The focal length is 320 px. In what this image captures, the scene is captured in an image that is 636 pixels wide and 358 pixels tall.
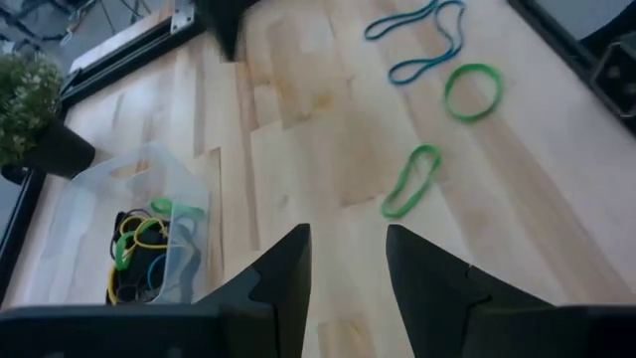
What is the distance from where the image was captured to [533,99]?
0.910ft

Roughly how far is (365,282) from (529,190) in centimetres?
14.7

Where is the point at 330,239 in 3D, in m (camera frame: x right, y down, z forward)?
(0.009, 0.052, 0.293)

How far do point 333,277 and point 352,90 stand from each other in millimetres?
206

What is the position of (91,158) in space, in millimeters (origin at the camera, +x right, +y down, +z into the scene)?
(-371, -38, 516)

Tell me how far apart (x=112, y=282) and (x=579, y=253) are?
413 mm

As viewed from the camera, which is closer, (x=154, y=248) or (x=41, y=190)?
(x=154, y=248)

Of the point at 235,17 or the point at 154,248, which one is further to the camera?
the point at 154,248

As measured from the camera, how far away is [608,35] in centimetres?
27.5

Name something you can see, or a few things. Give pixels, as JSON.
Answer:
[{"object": "green ring", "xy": [472, 91]}]

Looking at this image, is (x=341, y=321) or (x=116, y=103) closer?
(x=341, y=321)

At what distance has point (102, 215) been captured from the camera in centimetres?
44.1

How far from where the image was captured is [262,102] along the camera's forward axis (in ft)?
1.362

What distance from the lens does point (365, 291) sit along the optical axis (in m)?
0.260

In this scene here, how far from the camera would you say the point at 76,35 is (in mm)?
3251

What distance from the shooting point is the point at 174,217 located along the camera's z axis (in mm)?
306

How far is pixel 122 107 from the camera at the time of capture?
0.553 m

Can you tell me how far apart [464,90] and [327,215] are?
0.583 feet
